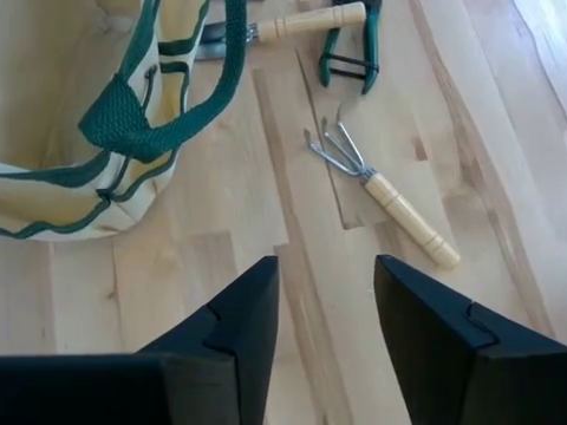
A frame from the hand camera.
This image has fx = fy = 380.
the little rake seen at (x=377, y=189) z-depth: 303 mm
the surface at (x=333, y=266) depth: 300 mm
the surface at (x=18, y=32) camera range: 332 mm
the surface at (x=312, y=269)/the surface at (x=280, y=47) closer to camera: the surface at (x=312, y=269)
